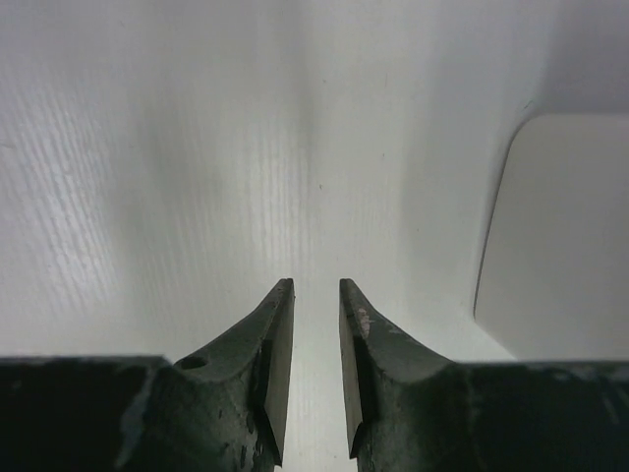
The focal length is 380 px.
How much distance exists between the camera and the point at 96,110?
166 mm

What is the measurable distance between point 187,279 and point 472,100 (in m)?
0.207

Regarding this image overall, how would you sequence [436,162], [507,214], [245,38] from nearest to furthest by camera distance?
[245,38] → [436,162] → [507,214]

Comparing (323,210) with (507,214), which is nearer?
(323,210)

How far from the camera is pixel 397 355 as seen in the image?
0.076 m

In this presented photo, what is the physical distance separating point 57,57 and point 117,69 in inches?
0.85

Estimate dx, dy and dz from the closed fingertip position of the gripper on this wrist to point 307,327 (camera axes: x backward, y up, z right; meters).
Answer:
(-0.108, -0.043, -0.007)

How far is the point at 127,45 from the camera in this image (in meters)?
0.162

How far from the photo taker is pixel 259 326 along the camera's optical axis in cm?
9.5

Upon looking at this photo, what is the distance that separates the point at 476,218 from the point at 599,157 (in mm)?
96

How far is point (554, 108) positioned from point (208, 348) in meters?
0.303

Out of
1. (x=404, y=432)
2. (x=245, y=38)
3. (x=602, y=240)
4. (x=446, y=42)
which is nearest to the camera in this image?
(x=404, y=432)

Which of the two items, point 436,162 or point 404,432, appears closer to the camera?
point 404,432

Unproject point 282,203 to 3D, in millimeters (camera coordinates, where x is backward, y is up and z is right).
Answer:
(-218, 18, -21)

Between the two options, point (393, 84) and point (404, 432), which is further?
point (393, 84)

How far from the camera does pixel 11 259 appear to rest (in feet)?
0.564

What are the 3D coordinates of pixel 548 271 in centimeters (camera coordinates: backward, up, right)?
(-23.8, -2.3, 14.3)

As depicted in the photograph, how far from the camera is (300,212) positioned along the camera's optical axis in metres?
0.224

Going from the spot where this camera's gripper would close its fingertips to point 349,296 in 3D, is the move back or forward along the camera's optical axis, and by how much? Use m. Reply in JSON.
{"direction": "back", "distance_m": 0.029}

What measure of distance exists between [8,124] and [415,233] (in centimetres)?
22.7

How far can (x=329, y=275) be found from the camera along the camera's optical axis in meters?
0.249

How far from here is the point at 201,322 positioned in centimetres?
22.3

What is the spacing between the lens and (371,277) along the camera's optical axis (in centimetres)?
26.4

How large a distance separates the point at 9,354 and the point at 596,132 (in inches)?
12.70

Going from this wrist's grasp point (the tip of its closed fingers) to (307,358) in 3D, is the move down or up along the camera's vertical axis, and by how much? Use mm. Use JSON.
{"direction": "down", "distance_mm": 67}

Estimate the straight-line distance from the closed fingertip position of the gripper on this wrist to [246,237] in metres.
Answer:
0.079

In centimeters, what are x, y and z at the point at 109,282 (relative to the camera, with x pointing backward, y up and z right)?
(-19.4, -2.4, -10.7)
